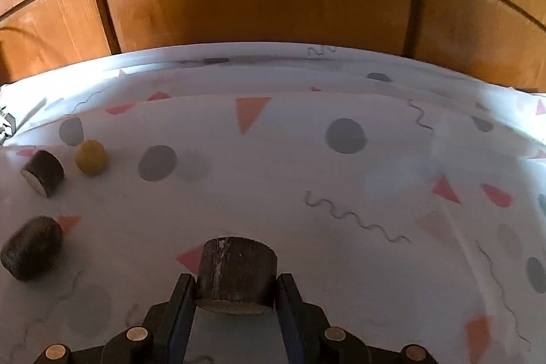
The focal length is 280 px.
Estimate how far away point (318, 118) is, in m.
0.19
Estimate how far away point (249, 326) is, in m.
0.12
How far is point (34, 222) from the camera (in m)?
0.14
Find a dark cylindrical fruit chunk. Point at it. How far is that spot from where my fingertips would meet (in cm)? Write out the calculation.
Where the fingertips would meet: at (237, 282), depth ≈ 12.9 cm
Dark cylindrical fruit chunk: at (237, 271), depth ≈ 10.8 cm
Forward = object depth − fingertip depth = 10.8 − 12.9 = -2.1 cm
Right of the fingertips ≈ 0.0 cm
Down from the fingertips ≈ -1.0 cm
Distance = √(forward² + right² + down²) = √((-2.1)² + 0.0² + (-1.0)²) = 2.3 cm
